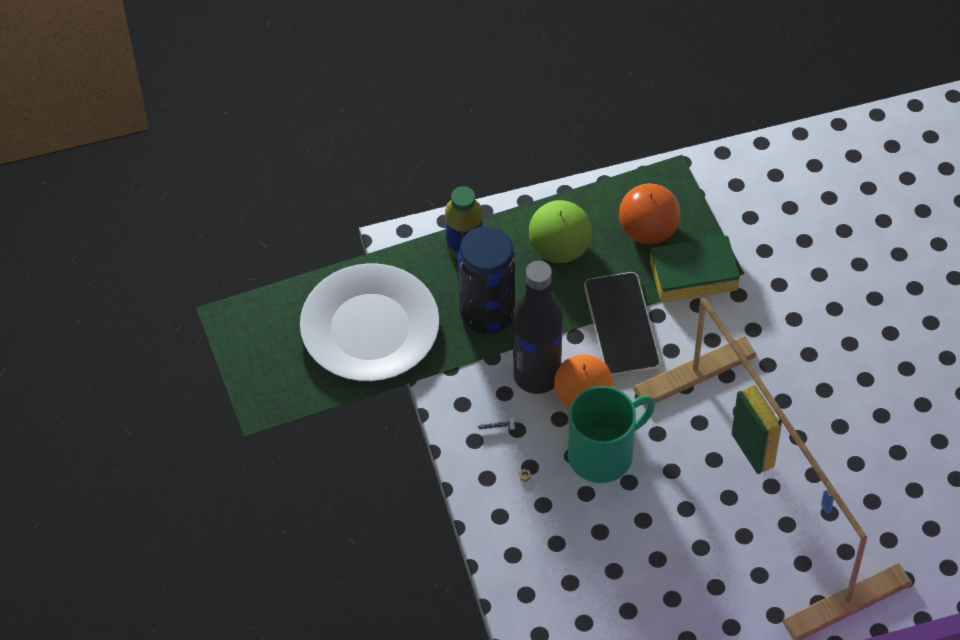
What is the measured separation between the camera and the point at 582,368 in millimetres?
3013

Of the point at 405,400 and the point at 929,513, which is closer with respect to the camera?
the point at 929,513

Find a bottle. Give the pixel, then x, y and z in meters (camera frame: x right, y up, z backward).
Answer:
(461,218), at (-0.023, 0.128, -3.110)

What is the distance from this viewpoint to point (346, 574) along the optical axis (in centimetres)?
385.2

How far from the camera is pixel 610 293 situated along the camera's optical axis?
313.9 cm

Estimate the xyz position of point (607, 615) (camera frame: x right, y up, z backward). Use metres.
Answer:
(0.151, -0.349, -2.907)

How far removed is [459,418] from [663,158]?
0.48m

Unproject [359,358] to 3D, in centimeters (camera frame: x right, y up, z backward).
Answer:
(-15.2, -4.8, -309.6)

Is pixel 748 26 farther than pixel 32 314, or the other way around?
pixel 748 26

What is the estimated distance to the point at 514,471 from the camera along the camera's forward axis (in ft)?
9.88

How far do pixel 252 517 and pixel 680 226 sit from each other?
3.399ft

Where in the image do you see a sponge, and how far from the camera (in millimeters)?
(756,429), 2885 millimeters

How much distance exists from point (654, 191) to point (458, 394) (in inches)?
14.43

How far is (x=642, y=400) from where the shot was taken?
9.735 feet

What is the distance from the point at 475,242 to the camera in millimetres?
3015

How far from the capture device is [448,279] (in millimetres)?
3164

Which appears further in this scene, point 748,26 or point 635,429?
point 748,26

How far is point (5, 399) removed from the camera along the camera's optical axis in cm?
403.1

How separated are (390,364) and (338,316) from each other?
0.337ft
